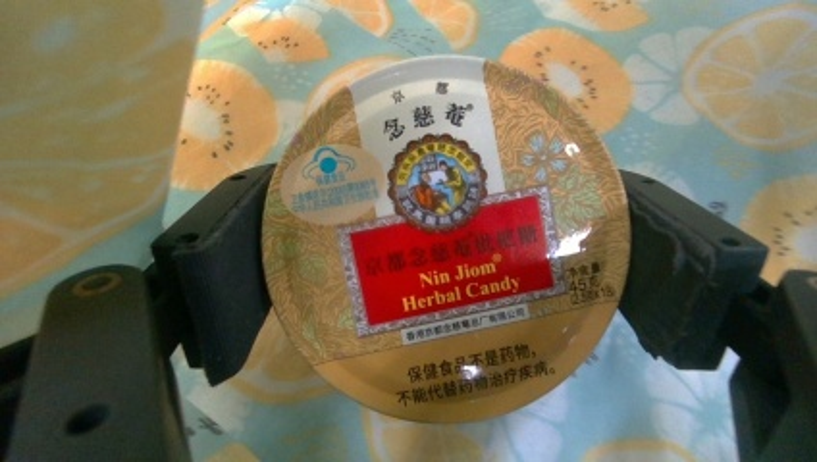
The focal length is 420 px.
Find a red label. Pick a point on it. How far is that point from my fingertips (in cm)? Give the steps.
Where the fingertips would meet: pixel (426, 213), depth ≈ 10.8 cm
Red label: pixel (430, 274), depth ≈ 6.9 cm
Forward = object depth − fingertip depth = 6.9 − 10.8 = -3.9 cm
Right of the fingertips ≈ -0.1 cm
Down from the fingertips ≈ 1.2 cm
Distance = √(forward² + right² + down²) = √((-3.9)² + (-0.1)² + 1.2²) = 4.1 cm
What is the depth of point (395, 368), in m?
0.069
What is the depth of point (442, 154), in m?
0.069
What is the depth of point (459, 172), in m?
0.069
